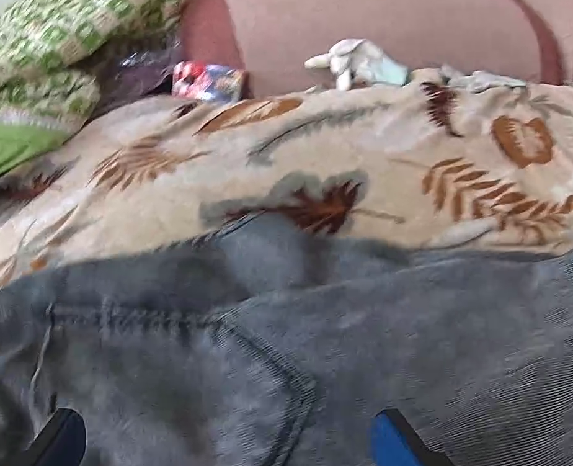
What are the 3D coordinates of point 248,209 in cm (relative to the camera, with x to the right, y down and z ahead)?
(-3.1, -2.0, 31.4)

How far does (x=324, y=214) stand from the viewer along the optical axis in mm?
297

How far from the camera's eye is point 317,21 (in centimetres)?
59.0

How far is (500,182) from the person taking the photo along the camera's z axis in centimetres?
32.7

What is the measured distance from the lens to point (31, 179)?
453 millimetres

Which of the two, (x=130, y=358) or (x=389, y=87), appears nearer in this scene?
(x=130, y=358)

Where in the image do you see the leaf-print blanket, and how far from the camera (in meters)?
[351, 160], 0.370 meters

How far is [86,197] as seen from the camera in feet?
1.202

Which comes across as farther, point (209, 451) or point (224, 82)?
point (224, 82)

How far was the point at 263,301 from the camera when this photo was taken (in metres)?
0.184

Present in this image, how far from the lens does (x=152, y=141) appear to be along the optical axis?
0.468m

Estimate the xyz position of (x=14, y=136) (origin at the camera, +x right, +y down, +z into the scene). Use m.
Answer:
(-0.374, -0.160, 0.433)

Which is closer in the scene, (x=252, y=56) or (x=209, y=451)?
(x=209, y=451)

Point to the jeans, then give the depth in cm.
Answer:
[289, 378], 15.5 cm

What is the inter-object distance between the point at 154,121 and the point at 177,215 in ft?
0.918

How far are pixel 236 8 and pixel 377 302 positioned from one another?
1.994 ft

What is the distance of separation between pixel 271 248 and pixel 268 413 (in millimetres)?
98

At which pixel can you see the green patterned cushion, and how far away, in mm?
[66, 38], 489 mm

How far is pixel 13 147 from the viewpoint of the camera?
0.434 metres

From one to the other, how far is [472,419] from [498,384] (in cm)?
2.4
